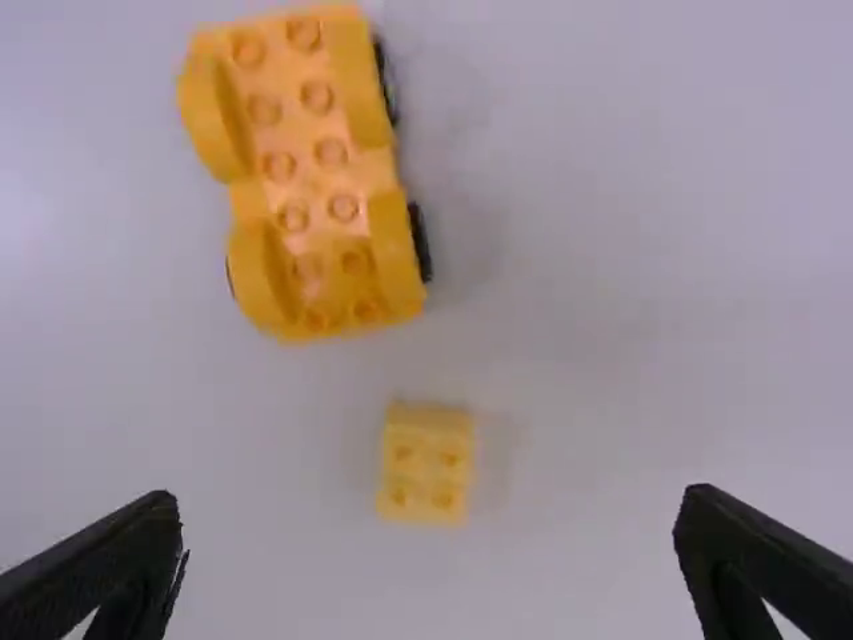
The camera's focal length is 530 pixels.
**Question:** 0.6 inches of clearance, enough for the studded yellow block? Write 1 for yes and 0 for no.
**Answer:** 0

